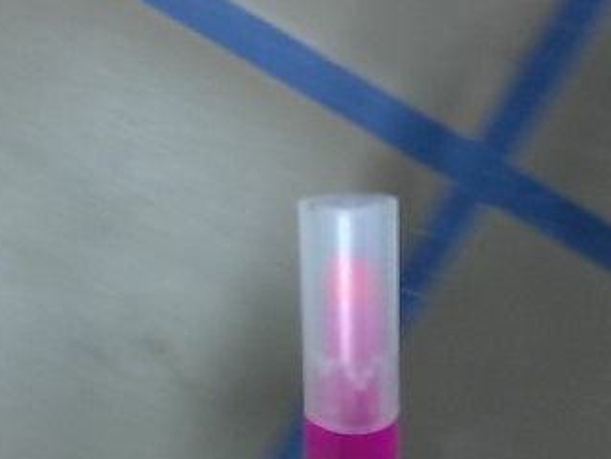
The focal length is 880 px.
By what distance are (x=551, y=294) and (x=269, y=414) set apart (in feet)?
0.24

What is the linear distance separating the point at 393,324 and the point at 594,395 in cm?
10.0

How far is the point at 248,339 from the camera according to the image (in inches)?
8.39

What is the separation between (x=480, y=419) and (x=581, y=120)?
76mm

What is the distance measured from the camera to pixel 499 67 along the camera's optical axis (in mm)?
206

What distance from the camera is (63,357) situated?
0.698ft

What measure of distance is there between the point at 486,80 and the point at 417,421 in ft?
0.27

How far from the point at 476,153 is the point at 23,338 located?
11.7 cm

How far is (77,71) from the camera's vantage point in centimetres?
20.5

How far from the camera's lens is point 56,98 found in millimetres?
205

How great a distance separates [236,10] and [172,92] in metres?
0.02

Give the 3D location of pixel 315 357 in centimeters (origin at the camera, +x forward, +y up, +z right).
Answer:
(13.6, -2.0, 0.1)

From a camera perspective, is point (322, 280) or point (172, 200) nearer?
point (322, 280)

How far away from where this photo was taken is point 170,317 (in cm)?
21.2

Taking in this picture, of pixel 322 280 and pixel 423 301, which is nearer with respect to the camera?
pixel 322 280

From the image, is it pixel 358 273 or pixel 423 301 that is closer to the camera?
pixel 358 273

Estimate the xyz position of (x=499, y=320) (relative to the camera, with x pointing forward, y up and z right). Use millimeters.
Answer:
(214, -22, 47)

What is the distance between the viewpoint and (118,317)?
0.21m

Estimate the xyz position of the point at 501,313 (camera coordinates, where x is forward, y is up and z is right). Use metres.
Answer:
(0.214, -0.020, 0.047)

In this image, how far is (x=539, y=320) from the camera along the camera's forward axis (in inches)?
8.43

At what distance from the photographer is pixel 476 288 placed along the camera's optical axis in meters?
0.21
